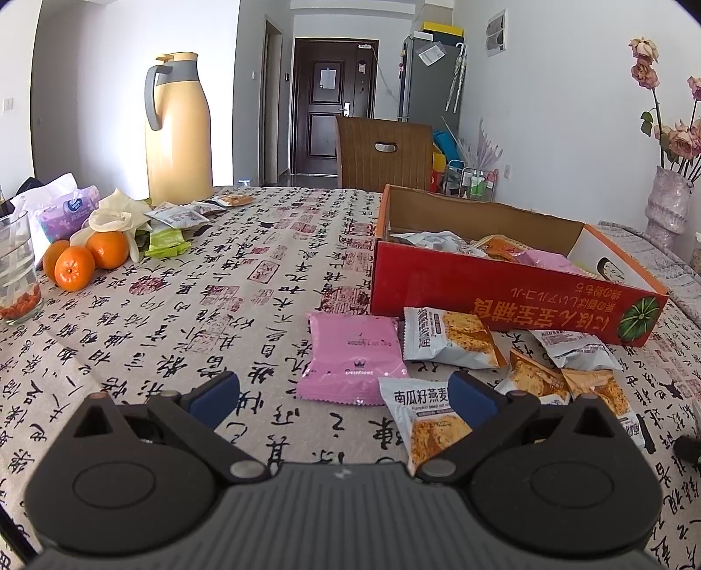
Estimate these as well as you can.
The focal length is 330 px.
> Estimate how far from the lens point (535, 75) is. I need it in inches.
48.8 in
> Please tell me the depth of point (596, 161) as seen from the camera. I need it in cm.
90.3 cm
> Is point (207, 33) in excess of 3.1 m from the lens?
no
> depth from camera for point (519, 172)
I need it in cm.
157.4 cm
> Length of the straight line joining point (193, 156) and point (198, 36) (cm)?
245.4 cm
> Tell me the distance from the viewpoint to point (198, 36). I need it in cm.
185.9 cm
